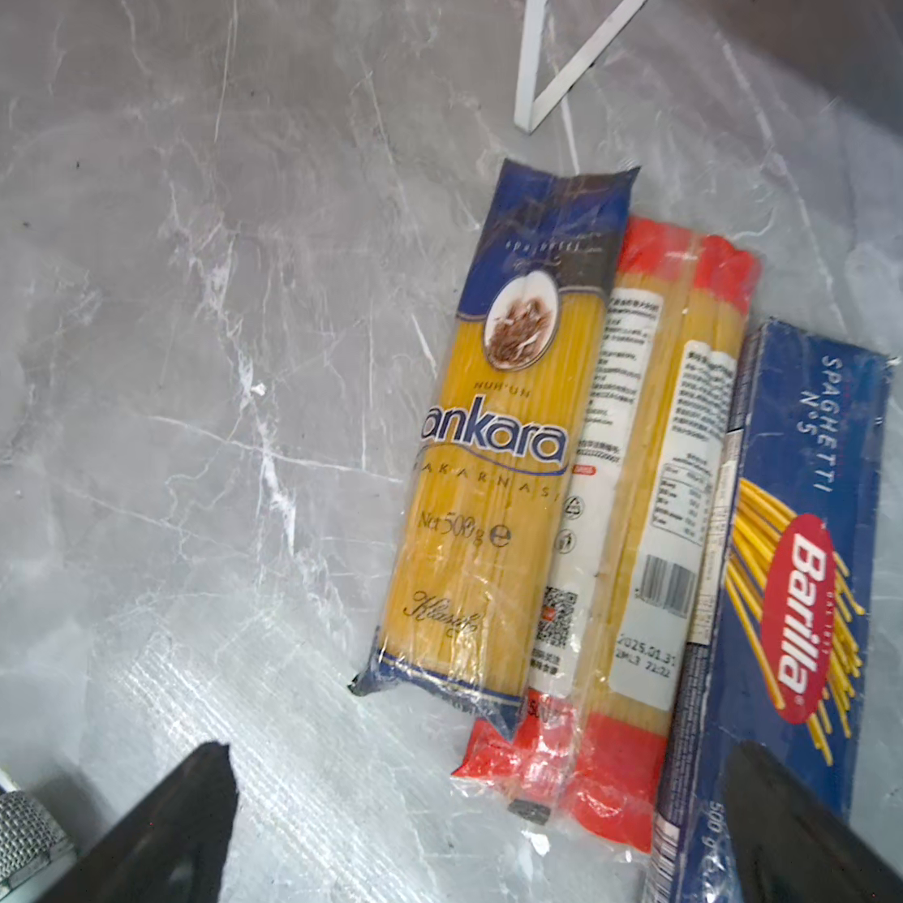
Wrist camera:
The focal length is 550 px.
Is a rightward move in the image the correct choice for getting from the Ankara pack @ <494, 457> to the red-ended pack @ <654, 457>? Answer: Yes
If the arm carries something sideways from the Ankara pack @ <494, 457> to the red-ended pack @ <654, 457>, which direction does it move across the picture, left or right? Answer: Right
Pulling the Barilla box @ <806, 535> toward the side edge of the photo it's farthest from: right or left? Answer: Left
